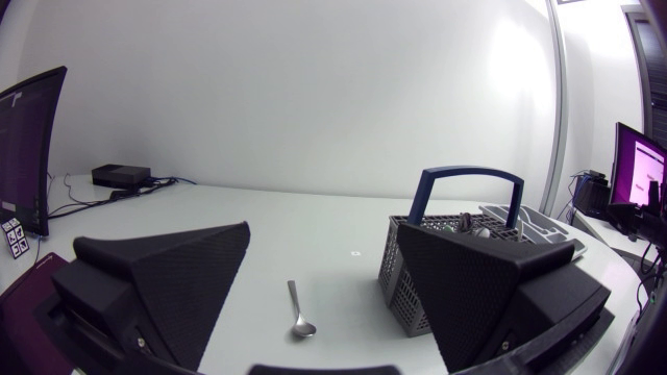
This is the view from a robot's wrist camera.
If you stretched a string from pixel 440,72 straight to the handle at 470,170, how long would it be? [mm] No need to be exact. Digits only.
684
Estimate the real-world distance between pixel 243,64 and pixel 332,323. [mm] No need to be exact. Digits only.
755
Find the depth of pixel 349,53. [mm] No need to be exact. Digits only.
725
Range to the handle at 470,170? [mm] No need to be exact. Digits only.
260
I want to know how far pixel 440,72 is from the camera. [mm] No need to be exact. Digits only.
770
